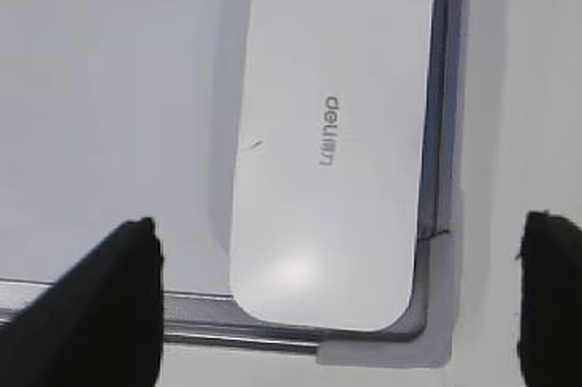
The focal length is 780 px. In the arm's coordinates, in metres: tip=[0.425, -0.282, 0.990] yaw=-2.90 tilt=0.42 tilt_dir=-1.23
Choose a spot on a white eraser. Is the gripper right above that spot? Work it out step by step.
White eraser: pixel (329, 132)
Where the gripper would land: (347, 175)
Offset right in the picture ≈ -0.006 m
Offset up in the picture ≈ 0.014 m
Picture right, in the arm's axes = (cos(yaw), sin(yaw)) = (cos(-2.90), sin(-2.90)) = (-0.971, -0.239)
Picture up, in the arm's axes = (-sin(yaw), cos(yaw)) = (0.239, -0.971)
Move = offset right * picture right + offset up * picture up = -0.006 * (-0.971, -0.239) + 0.014 * (0.239, -0.971) = (0.009, -0.012) m
Target = tip + move = (0.425, -0.282) + (0.009, -0.012) = (0.434, -0.294) m
Length of the move = sqrt(0.009^2 + (-0.012)^2) = 0.015 m
Lined up (within 0.02 m)? 0.015 < 0.02, so yes
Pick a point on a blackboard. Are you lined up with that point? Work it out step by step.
Blackboard: pixel (73, 67)
Where the gripper would land: (347, 175)
Offset right in the picture ≈ -0.105 m
Offset up in the picture ≈ 0.038 m
Picture right, in the arm's axes = (cos(yaw), sin(yaw)) = (cos(-2.90), sin(-2.90)) = (-0.971, -0.239)
Picture up, in the arm's axes = (-sin(yaw), cos(yaw)) = (0.239, -0.971)
Move = offset right * picture right + offset up * picture up = -0.105 * (-0.971, -0.239) + 0.038 * (0.239, -0.971) = (0.111, -0.012) m
Target = tip + move = (0.425, -0.282) + (0.111, -0.012) = (0.536, -0.294) m
Length of the move = sqrt(0.111^2 + (-0.012)^2) = 0.112 m
Lined up (within 0.02 m)? 0.112 >= 0.02, so no
